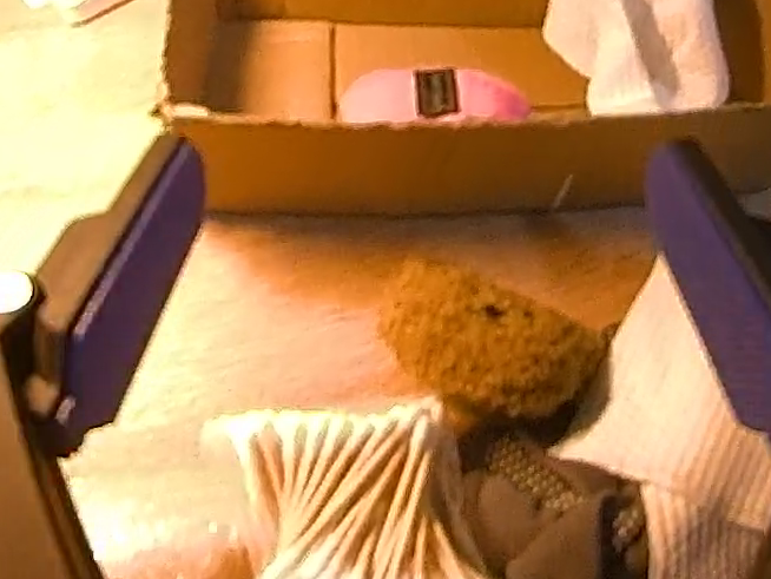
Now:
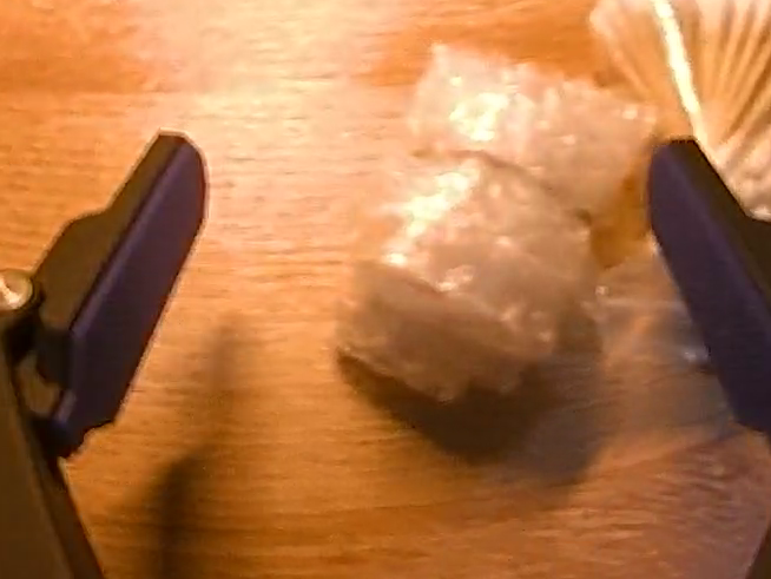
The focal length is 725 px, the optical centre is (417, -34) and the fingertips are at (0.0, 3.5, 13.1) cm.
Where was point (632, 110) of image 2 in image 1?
[216, 525]
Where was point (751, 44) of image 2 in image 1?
[321, 464]
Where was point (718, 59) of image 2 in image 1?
[292, 479]
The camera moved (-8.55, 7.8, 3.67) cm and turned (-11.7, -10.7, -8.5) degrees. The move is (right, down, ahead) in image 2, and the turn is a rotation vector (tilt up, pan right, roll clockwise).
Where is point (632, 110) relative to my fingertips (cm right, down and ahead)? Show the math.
Match in image 1: (216, 525)
Lens distortion: too large to triangulate
Depth by eye ≈ 14.0 cm
Right of the camera ≈ 4.3 cm
Down from the camera ≈ 2.9 cm
Offset = (right, down, depth) − fingertips = (4.3, 2.9, 14.0) − (0.0, 3.5, 13.1) = (4.3, -0.6, 0.9) cm
Between the fingers? maybe
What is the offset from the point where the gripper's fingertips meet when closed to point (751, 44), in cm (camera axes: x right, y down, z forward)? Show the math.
Match in image 1: (321, 464)
Lens distortion: too large to triangulate
Depth by eye ≈ 15.1 cm
Right of the camera ≈ 7.6 cm
Down from the camera ≈ 1.8 cm
Offset = (right, down, depth) − fingertips = (7.6, 1.8, 15.1) − (0.0, 3.5, 13.1) = (7.6, -1.7, 2.0) cm
Between the fingers? no
